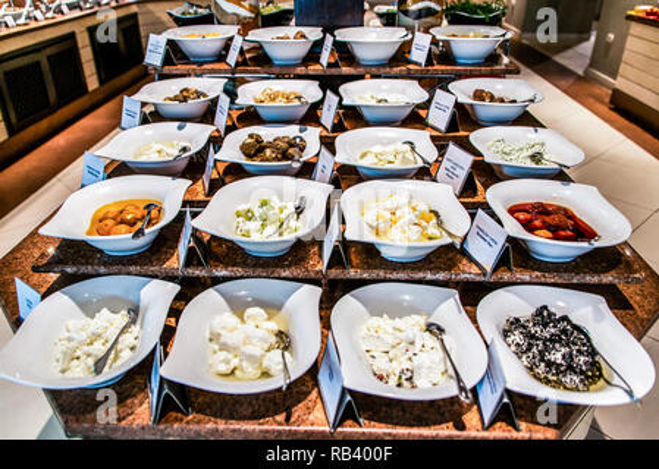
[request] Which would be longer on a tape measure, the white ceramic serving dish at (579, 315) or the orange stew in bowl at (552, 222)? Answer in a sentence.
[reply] The white ceramic serving dish comes out bigger.
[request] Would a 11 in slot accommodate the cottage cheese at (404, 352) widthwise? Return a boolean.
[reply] true
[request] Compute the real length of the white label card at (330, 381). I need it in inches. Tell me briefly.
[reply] Approximately 5.6 in.
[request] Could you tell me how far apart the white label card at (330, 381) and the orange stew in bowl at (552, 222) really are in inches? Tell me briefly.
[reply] Around 18.8 in.
